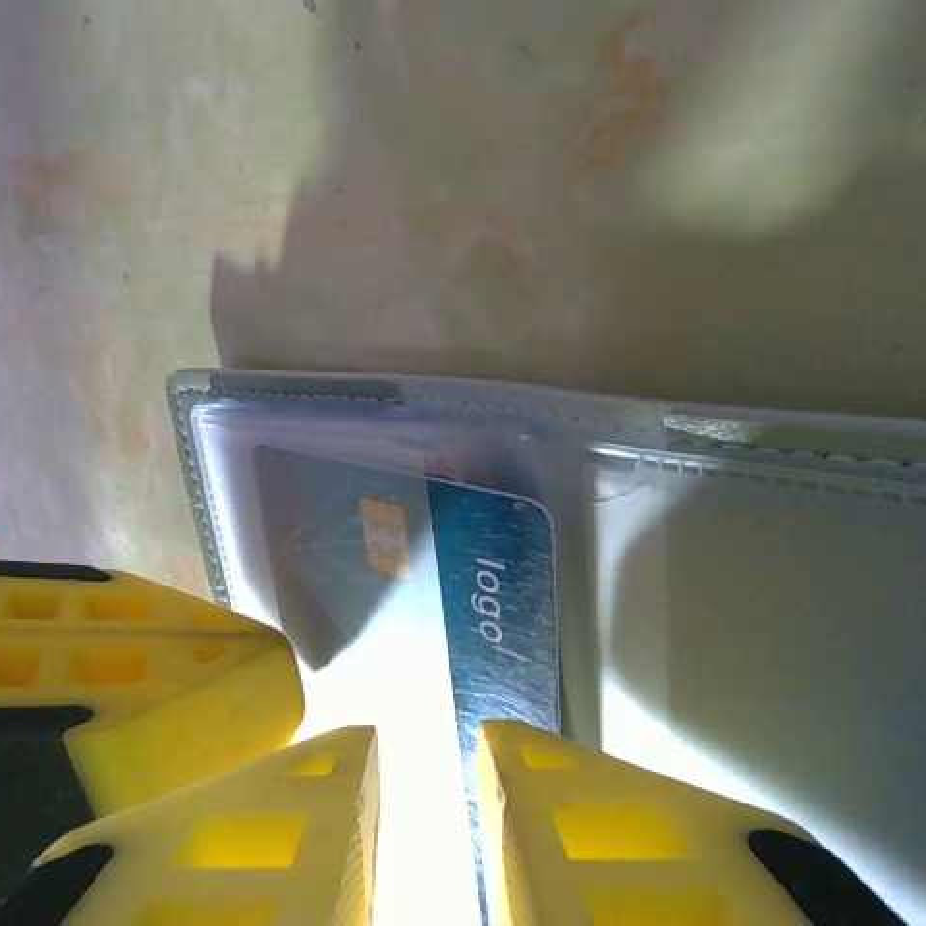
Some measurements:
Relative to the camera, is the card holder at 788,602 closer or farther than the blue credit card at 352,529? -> closer
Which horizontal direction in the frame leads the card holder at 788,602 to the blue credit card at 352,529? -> left
